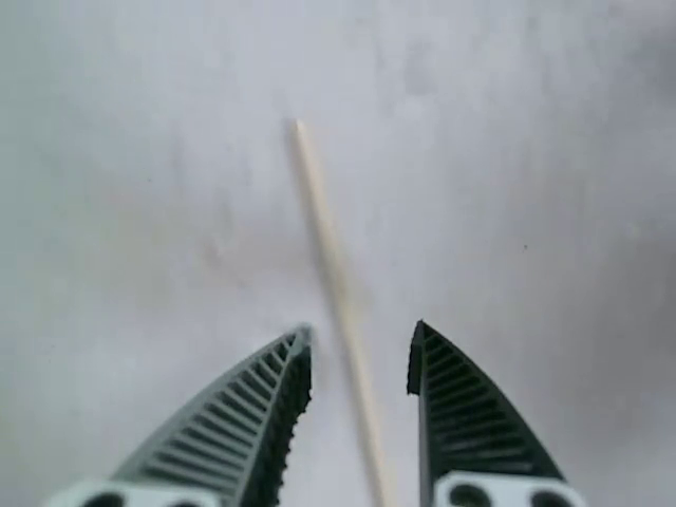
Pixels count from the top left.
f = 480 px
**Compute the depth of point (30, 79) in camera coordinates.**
I'd estimate 138 mm.

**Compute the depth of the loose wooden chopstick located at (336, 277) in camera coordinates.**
I'd estimate 149 mm.

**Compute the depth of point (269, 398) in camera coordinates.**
I'd estimate 105 mm.

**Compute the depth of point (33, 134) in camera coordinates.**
I'd estimate 141 mm.

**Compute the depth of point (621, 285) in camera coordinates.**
I'd estimate 149 mm.

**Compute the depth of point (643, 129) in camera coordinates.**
I'd estimate 138 mm.

